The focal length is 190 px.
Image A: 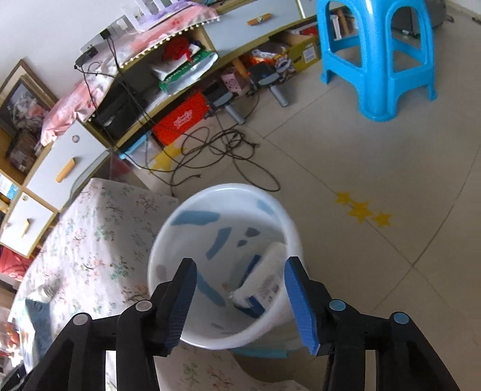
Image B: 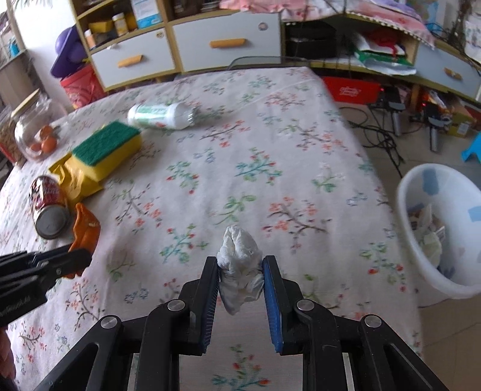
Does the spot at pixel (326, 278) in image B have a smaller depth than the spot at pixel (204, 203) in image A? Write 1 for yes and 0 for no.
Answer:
1
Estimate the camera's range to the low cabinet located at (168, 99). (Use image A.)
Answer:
63.1 cm
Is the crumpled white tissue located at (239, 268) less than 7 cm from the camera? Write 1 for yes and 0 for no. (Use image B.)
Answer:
0
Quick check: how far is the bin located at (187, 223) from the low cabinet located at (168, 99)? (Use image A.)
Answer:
56.8 cm
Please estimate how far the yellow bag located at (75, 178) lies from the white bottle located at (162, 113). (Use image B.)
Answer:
15.2 cm
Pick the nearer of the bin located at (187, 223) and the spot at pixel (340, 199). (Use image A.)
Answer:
the bin located at (187, 223)
